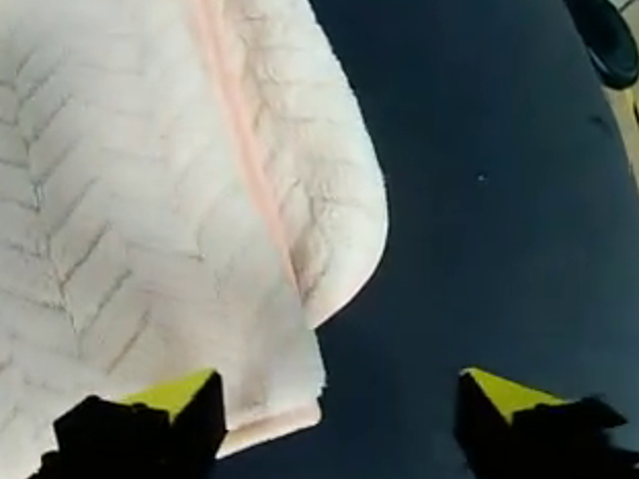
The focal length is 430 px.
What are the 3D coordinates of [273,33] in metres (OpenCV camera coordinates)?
(-0.019, -0.082, 0.159)

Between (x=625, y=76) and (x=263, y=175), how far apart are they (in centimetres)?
104.8

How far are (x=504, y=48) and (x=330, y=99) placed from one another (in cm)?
11.6

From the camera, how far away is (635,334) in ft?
0.707

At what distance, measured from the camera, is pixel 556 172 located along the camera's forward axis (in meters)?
0.206

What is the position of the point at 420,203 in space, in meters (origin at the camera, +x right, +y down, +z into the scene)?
(0.044, -0.015, 0.182)

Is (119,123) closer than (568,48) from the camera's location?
Yes

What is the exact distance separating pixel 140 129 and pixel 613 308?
0.258 metres

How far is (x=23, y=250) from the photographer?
114mm

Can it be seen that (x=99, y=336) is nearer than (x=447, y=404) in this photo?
Yes

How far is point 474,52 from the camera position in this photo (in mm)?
199

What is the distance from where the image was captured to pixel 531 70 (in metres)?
0.209

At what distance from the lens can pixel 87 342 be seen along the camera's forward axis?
0.395ft

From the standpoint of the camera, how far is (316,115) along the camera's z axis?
0.539 ft

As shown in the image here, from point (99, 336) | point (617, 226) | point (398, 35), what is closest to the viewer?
point (99, 336)

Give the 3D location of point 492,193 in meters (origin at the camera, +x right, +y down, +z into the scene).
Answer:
(0.082, -0.022, 0.193)

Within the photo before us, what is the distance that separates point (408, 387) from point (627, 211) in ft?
0.595

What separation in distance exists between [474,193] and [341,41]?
0.092m

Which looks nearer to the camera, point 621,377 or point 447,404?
point 447,404

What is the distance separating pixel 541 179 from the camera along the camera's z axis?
0.664 feet

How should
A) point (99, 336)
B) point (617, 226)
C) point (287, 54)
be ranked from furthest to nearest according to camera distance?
point (617, 226) → point (287, 54) → point (99, 336)

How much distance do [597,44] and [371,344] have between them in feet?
3.315

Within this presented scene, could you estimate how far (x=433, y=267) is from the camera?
0.594 feet
